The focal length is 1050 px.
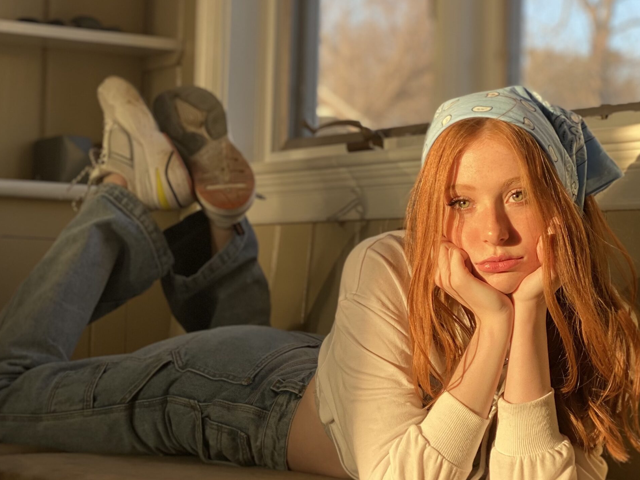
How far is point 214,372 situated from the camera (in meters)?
1.76

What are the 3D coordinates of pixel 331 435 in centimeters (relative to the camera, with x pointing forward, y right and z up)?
(155, 2, -29)

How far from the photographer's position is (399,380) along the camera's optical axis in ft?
4.53

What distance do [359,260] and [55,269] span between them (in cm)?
77

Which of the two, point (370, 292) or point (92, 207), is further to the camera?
point (92, 207)

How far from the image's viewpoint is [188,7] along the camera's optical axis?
9.38 feet

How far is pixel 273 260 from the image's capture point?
2.52m

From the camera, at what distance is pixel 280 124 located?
9.03ft

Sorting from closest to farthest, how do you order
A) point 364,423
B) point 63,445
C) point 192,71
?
point 364,423, point 63,445, point 192,71

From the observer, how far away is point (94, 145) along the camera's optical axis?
289 centimetres

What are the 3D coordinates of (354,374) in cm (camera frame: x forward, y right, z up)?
(141, 5, -18)

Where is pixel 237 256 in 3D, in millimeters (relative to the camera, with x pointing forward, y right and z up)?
(2261, -180, -35)

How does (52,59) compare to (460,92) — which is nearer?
(460,92)

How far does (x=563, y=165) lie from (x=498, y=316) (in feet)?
0.71

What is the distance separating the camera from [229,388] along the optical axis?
5.70 feet

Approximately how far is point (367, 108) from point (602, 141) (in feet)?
4.21

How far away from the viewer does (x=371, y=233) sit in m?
2.23

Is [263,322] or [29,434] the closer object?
[29,434]

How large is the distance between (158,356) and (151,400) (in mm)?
88

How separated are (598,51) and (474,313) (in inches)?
37.7

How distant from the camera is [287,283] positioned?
2446 millimetres

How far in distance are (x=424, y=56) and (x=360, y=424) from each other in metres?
1.75

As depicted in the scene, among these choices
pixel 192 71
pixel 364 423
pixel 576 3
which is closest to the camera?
pixel 364 423
